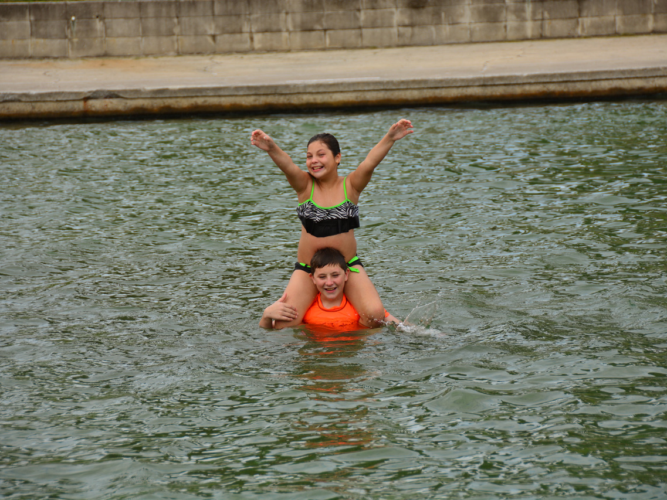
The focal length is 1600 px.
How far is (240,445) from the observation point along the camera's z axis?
9536 millimetres

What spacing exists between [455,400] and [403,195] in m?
11.7

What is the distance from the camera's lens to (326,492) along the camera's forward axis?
8.34m

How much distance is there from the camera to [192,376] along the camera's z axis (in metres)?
11.6

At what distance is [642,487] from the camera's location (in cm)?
821

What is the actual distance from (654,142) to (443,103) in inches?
322

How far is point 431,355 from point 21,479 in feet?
13.4

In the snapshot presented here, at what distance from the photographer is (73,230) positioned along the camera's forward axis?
64.8 feet

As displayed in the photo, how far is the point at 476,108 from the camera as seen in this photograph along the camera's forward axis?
1282 inches

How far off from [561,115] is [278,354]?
18889 millimetres

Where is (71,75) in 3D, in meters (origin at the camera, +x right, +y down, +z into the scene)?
(-6.01, -4.00, 36.74)

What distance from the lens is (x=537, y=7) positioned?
42178mm

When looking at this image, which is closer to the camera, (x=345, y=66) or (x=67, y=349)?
(x=67, y=349)

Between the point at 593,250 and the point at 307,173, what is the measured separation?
4.63 m

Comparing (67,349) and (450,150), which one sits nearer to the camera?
(67,349)

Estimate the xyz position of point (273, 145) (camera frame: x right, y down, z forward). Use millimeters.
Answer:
(-466, -809, 12332)

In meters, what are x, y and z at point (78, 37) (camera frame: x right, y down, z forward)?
(-6.54, -5.44, 41.02)

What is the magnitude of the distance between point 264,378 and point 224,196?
1125 centimetres

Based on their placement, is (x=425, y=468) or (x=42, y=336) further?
(x=42, y=336)

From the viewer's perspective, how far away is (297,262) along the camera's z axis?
1363 centimetres

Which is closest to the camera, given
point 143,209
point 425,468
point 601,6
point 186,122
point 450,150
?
point 425,468

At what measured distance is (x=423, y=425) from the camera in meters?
9.83

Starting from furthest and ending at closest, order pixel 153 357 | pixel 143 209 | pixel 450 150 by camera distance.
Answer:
pixel 450 150 → pixel 143 209 → pixel 153 357
